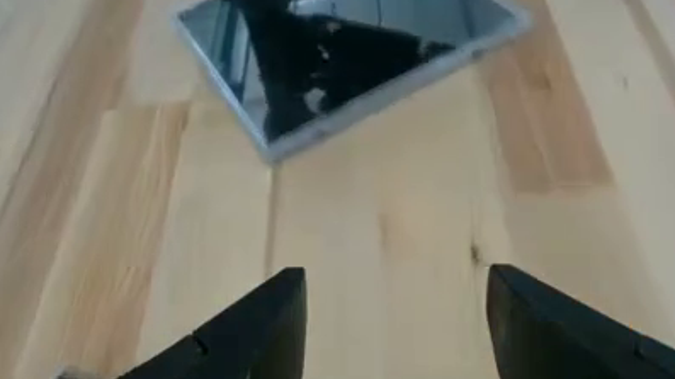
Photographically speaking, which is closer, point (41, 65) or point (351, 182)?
point (351, 182)

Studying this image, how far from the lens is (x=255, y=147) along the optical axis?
0.256 metres

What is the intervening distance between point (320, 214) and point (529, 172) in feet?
0.292

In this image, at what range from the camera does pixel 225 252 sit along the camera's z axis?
22.4 cm

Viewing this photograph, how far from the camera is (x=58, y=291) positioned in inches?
8.74

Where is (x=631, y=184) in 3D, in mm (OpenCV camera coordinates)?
(119, -2, 218)

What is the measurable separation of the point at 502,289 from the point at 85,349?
17.0 cm

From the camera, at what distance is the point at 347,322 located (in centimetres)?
19.8

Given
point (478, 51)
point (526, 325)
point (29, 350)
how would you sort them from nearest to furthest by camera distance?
point (526, 325) → point (29, 350) → point (478, 51)

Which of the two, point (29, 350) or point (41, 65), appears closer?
point (29, 350)

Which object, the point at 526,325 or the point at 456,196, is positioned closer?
the point at 526,325

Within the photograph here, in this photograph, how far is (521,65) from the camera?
268mm

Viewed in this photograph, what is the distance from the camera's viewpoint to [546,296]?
0.287 feet

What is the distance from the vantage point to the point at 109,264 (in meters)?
0.227

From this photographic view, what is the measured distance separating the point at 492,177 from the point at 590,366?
6.56 inches

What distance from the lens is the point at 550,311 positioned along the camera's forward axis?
8.1 cm

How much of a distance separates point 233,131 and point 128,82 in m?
0.077

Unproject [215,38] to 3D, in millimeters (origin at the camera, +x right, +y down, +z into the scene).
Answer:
(-68, -84, 308)

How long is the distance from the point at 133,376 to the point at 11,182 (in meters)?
0.240

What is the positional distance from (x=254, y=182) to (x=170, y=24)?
137mm

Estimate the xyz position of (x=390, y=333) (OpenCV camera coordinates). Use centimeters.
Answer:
(1.9, 5.1, 19.3)

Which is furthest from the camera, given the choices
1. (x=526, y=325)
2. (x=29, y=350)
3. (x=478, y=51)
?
(x=478, y=51)

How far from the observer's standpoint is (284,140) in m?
0.252
